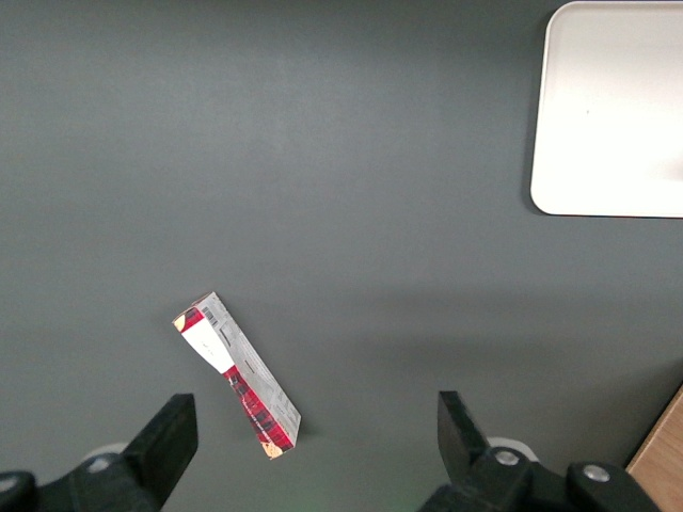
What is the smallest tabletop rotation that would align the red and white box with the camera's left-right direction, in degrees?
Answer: 58°
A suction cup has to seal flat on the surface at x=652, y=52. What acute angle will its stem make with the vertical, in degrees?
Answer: 1°
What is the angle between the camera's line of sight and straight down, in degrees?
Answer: 10°
